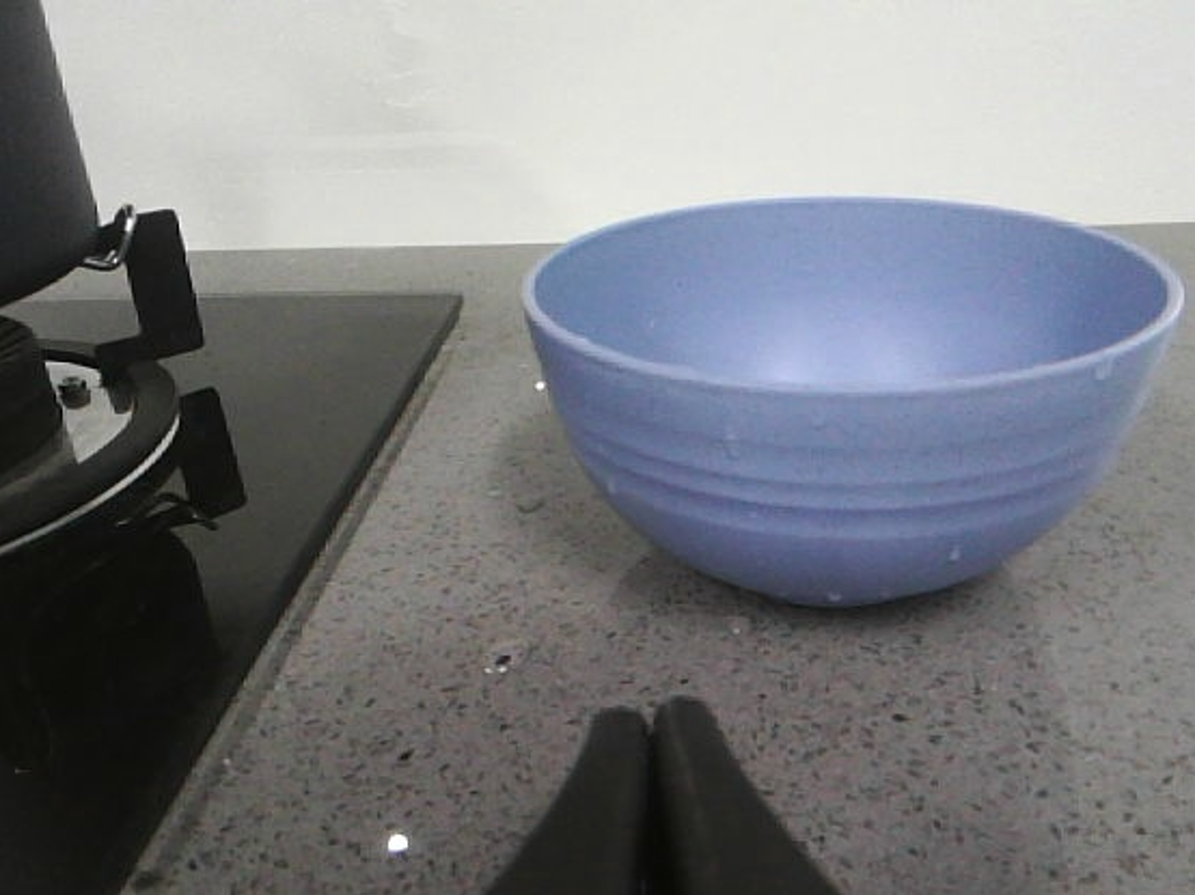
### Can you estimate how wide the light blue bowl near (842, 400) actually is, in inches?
About 4.7 in, judging by the image.

